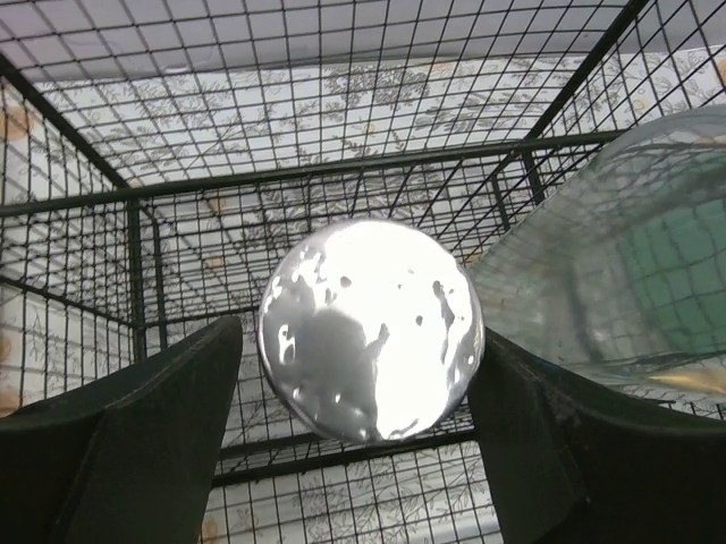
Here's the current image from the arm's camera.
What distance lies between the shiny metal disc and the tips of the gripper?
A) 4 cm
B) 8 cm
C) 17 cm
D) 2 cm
A)
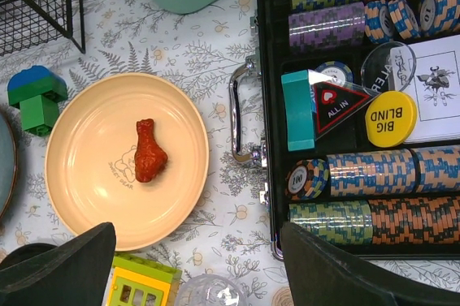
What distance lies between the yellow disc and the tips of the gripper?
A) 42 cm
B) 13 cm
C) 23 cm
C)
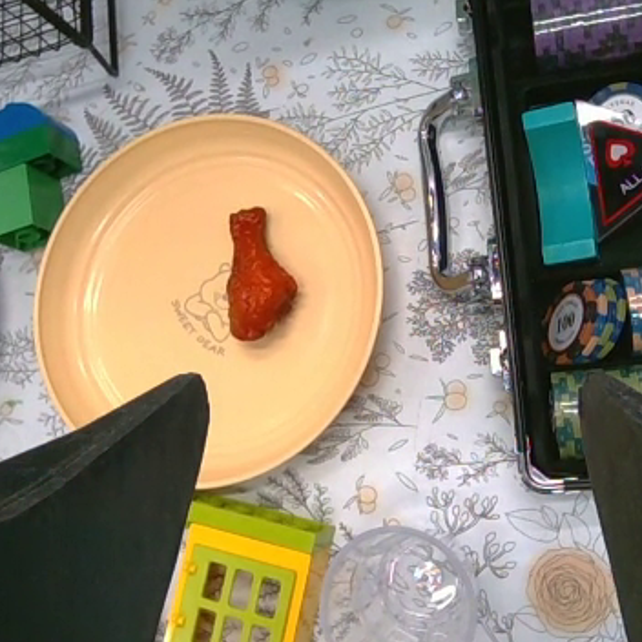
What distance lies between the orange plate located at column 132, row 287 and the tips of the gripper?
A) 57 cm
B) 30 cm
B)
